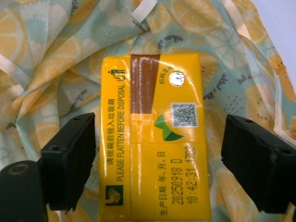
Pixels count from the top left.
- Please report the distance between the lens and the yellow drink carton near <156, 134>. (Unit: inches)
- 2.9 in
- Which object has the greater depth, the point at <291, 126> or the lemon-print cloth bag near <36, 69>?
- the point at <291, 126>
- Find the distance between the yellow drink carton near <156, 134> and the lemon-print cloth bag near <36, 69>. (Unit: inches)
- 4.1 in
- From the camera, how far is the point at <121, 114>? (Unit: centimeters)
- 7.6 cm
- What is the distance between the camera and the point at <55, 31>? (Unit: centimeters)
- 12.7 cm
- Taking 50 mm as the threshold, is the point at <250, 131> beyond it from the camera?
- yes
